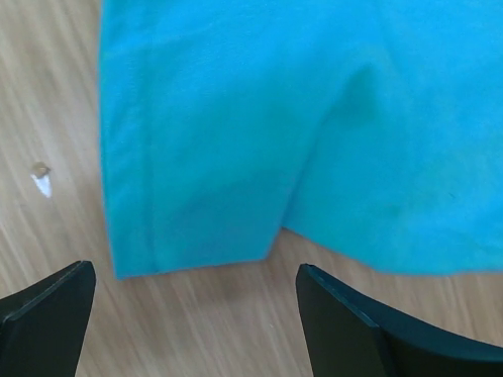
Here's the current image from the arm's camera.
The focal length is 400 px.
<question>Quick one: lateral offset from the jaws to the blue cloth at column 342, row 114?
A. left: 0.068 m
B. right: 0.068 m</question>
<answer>B. right: 0.068 m</answer>
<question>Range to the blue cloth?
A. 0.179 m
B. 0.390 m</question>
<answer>A. 0.179 m</answer>
